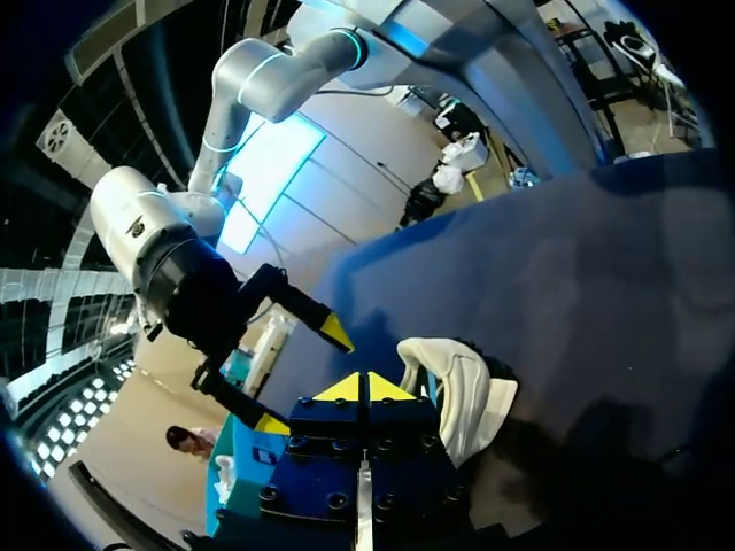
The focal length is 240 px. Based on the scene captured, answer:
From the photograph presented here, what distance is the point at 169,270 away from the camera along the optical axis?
0.116 meters

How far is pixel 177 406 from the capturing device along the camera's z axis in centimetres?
175.8

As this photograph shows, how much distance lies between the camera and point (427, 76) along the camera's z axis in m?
0.419

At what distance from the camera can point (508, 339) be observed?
9.26 inches

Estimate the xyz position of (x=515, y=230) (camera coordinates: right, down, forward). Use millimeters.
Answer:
(222, -76, 307)

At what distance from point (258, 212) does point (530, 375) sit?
173.4cm

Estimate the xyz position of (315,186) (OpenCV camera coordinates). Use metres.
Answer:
(-0.476, -0.897, 2.149)

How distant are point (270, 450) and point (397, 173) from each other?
2621 millimetres

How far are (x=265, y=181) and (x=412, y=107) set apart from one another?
6.345 feet

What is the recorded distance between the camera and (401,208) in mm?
2512

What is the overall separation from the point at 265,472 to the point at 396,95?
3.106m

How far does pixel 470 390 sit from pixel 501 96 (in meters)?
0.626

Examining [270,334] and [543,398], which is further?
[270,334]

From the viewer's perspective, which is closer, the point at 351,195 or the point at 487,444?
the point at 487,444

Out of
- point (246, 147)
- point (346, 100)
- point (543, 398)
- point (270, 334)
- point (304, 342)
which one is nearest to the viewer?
point (543, 398)

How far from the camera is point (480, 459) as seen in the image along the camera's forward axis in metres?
0.173

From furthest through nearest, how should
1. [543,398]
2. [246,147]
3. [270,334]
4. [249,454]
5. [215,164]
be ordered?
[270,334] > [246,147] > [215,164] > [249,454] > [543,398]

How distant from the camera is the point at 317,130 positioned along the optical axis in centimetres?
141.2

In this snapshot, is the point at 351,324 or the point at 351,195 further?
the point at 351,195

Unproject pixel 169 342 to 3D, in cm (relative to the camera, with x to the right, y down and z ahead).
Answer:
(-196.8, 61.8, 179.1)

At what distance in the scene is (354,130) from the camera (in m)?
2.225

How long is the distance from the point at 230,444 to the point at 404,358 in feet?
2.399

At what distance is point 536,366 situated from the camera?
0.613 ft
